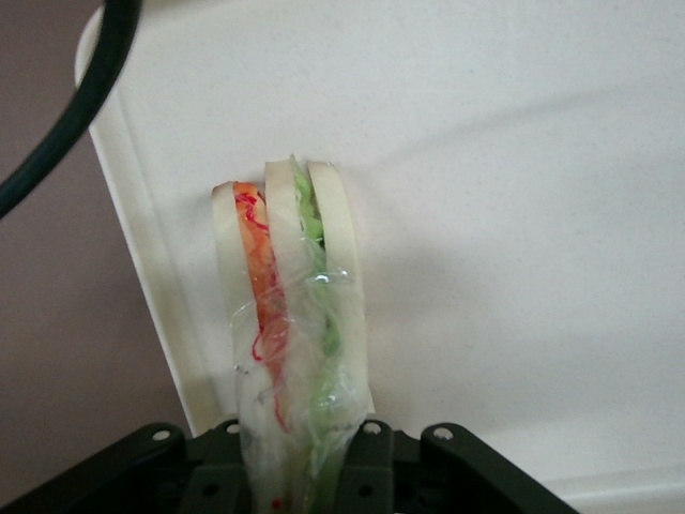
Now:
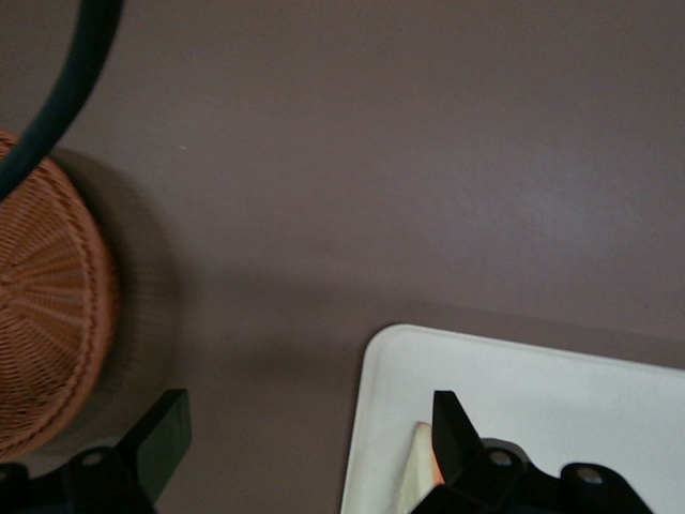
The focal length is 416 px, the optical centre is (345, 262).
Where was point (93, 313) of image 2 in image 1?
out of view
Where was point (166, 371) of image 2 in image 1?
out of view
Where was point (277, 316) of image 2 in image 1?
out of view
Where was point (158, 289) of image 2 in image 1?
out of view
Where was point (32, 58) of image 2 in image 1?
out of view
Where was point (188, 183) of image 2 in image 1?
out of view
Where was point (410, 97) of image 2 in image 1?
out of view
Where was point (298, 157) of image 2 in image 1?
out of view
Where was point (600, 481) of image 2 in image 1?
on the gripper
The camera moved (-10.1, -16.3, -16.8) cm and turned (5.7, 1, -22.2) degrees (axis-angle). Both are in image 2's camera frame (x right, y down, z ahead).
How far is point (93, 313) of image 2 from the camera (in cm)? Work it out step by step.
Match in image 1: out of view, so can't triangulate
Estimated depth ~ 32.4 cm
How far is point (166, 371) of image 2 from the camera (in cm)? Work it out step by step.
Match in image 1: out of view, so can't triangulate
Estimated depth ~ 38.2 cm
